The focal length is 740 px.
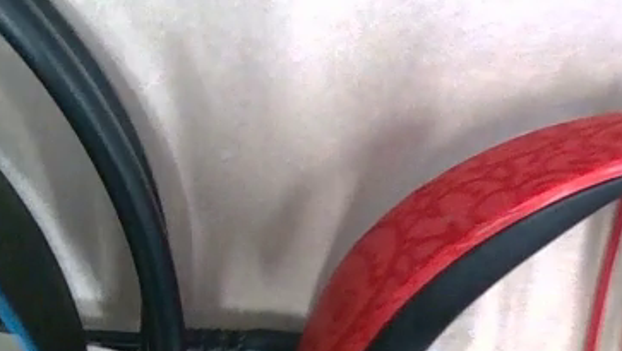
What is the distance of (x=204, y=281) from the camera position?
0.170 metres

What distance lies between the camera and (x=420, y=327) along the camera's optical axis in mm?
132

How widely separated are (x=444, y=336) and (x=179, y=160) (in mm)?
79

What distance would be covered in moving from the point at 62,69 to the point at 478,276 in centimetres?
8.5

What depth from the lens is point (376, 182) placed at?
0.168 meters

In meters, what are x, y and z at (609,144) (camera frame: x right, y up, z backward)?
(0.056, 0.006, -0.134)

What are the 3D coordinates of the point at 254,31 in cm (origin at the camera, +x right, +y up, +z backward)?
(-1.0, 2.8, -15.4)

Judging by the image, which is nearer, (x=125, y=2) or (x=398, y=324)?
(x=398, y=324)

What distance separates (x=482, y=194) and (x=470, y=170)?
1.2 cm

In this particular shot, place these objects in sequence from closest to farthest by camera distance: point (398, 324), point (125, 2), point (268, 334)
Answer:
1. point (398, 324)
2. point (125, 2)
3. point (268, 334)

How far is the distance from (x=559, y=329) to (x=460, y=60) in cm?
8.1

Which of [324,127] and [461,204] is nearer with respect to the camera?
[461,204]

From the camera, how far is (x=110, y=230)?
165 millimetres

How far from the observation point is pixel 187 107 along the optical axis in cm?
15.8

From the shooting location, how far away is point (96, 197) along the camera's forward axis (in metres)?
0.162

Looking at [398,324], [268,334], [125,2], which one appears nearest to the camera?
[398,324]

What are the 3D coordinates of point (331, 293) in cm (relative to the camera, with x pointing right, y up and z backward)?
(0.5, -2.4, -14.9)

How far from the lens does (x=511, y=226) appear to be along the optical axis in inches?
4.96

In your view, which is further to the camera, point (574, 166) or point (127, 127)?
point (127, 127)

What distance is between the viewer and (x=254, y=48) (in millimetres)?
155

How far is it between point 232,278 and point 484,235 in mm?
67

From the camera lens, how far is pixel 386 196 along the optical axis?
0.555ft
